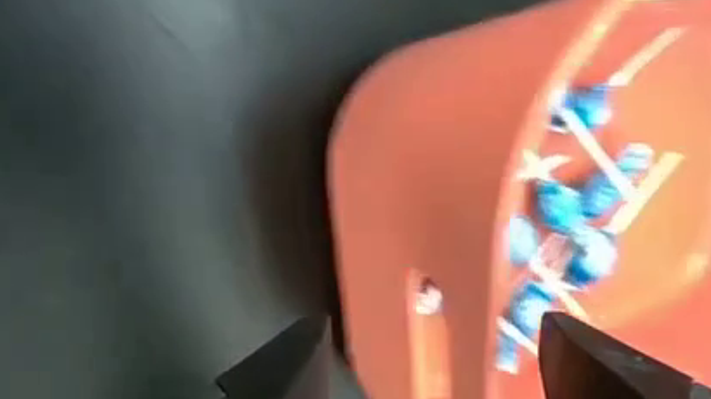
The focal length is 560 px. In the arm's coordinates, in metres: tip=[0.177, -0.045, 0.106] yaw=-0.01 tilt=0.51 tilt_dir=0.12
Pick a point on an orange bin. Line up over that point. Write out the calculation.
Orange bin: pixel (406, 203)
Spot straight below the gripper: (262, 216)
Offset right in the image: about 0.015 m
Offset up in the image: about 0.018 m
Image right, in the arm's axes = (cos(yaw), sin(yaw)) = (cos(-0.01), sin(-0.01)) = (1.000, -0.010)
Image up, in the arm's axes = (-sin(yaw), cos(yaw)) = (0.010, 1.000)
Move = offset right * image right + offset up * image up = 0.015 * (1.000, -0.010) + 0.018 * (0.010, 1.000) = (0.015, 0.018) m
Target = tip + move = (0.177, -0.045) + (0.015, 0.018) = (0.192, -0.027) m
Length of the move = sqrt(0.015^2 + 0.018^2) = 0.023 m
Lined up before the move (within 0.02 m)? 0.023 >= 0.02, so no
